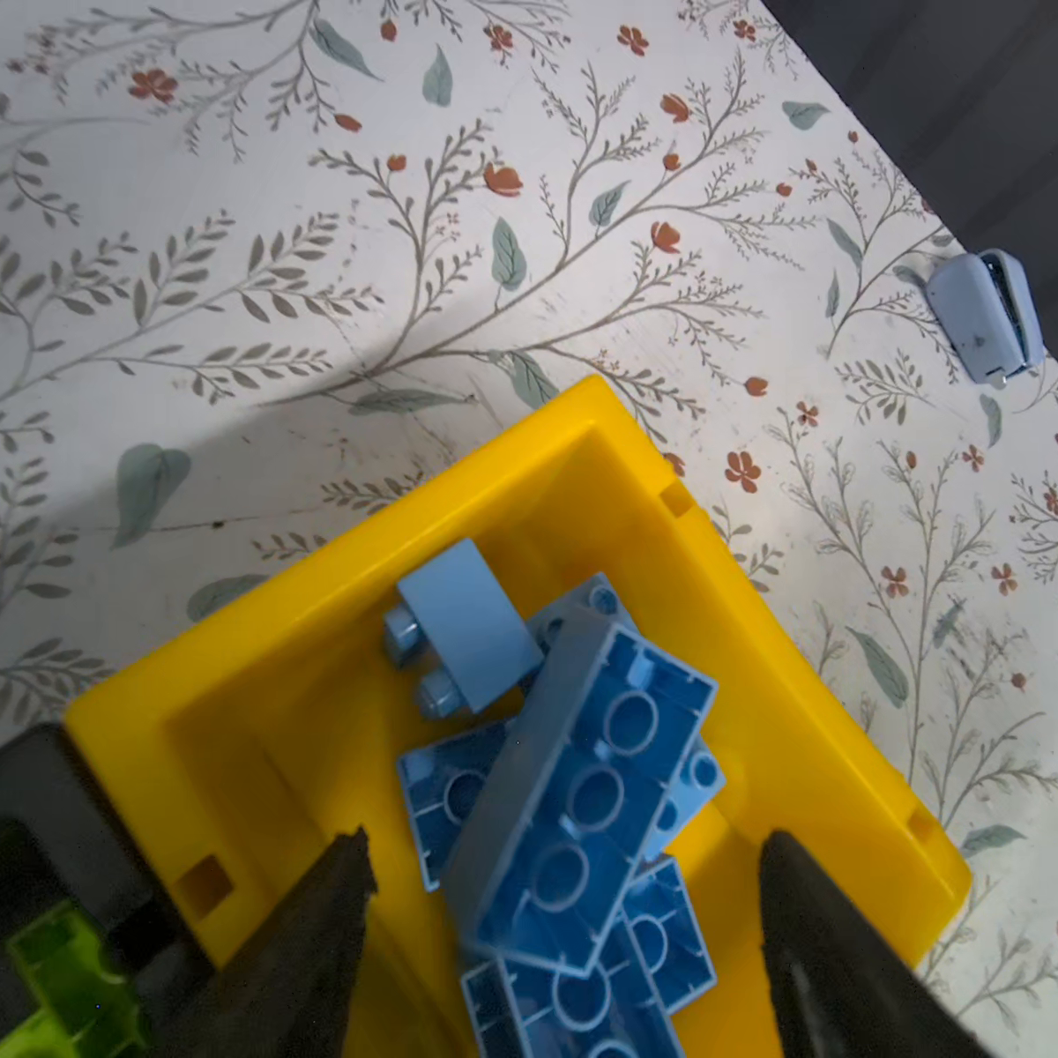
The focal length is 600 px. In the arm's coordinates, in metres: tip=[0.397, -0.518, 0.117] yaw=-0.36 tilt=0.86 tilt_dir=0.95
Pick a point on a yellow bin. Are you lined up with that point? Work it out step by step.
Yellow bin: at (814, 733)
Spot straight below the gripper: (526, 846)
Gap right in the picture ≈ 0.063 m
Gap up in the picture ≈ 0.020 m
Picture right, in the arm's axes = (cos(yaw), sin(yaw)) = (cos(-0.36), sin(-0.36)) = (0.936, -0.352)
Picture up, in the arm's axes = (-sin(yaw), cos(yaw)) = (0.352, 0.936)
Move = gap right × picture right + gap up × picture up = 0.063 × (0.936, -0.352) + 0.020 × (0.352, 0.936) = (0.066, -0.003) m
Target = tip + move = (0.397, -0.518) + (0.066, -0.003) = (0.463, -0.521) m
Length of the move = √(0.066² + (-0.003)²) = 0.066 m
Lined up (within 0.02 m)? 0.066 ≥ 0.02, so no
